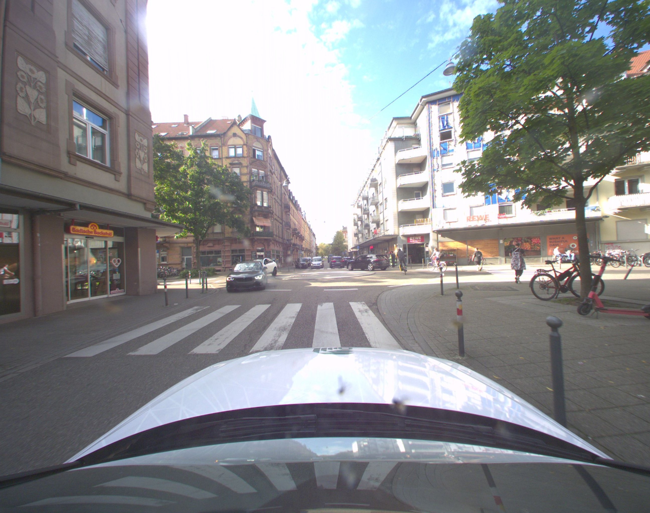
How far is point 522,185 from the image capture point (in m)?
6.38

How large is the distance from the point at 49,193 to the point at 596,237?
33.3 metres

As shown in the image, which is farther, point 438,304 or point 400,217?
point 400,217

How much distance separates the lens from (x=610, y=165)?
555 cm

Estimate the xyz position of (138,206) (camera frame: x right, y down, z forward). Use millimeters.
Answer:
(-8364, -2116, 10662)

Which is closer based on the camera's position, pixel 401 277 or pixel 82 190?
pixel 82 190

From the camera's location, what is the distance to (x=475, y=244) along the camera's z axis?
23.9m

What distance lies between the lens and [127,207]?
33.0 feet

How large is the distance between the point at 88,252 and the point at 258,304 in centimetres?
689

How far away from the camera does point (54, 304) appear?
714cm

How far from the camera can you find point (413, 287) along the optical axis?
34.3 ft

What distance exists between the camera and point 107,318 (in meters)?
6.41

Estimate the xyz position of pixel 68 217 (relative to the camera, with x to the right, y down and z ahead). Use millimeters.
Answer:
(-8387, -1211, 7822)

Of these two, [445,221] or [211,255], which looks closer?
[445,221]

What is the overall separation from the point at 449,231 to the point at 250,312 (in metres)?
21.8

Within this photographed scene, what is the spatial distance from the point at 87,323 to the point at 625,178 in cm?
3404

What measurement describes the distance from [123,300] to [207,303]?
11.9 ft

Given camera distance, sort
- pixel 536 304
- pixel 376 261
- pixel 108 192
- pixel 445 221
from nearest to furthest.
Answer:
pixel 536 304
pixel 108 192
pixel 376 261
pixel 445 221

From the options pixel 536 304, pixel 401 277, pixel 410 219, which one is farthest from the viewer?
pixel 410 219

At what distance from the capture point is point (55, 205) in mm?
6366

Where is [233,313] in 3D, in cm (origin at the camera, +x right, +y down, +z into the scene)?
(-262, 157, 662)

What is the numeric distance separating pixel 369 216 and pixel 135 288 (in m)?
36.7

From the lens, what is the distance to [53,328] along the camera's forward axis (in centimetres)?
555
